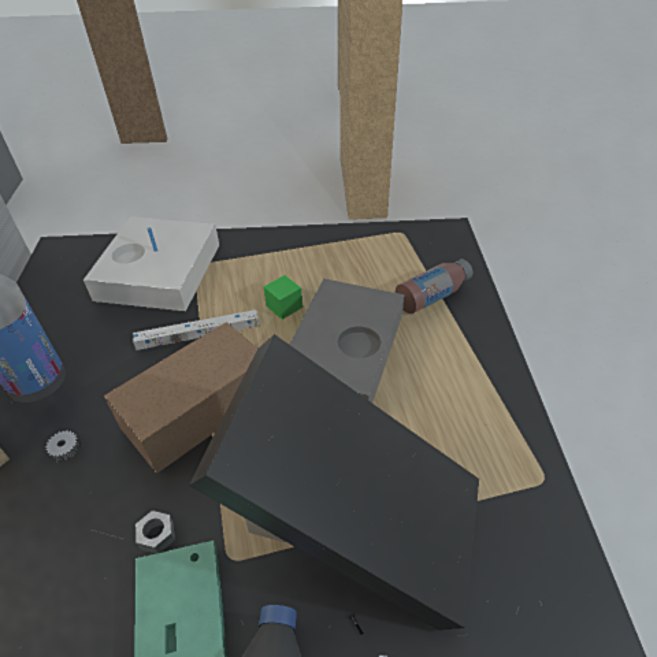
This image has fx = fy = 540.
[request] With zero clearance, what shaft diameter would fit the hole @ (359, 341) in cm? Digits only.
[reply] 5
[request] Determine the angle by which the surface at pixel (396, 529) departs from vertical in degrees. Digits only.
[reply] 53
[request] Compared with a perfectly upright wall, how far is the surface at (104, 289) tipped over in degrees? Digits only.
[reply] 1
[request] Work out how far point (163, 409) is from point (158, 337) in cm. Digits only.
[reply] 16
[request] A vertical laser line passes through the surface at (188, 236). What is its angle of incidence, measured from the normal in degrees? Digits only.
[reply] 0
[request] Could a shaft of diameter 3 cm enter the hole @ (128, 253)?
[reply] yes
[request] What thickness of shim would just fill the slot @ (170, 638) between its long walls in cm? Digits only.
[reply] 1
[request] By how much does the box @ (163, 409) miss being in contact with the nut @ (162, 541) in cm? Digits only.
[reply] 5
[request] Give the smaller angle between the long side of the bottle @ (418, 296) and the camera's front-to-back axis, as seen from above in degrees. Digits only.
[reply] 57
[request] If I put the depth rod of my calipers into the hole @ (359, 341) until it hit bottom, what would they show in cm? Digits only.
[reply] 1
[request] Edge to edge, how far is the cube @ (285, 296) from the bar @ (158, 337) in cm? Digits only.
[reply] 2
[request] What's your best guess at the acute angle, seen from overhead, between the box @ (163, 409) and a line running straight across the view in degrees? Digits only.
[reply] 43
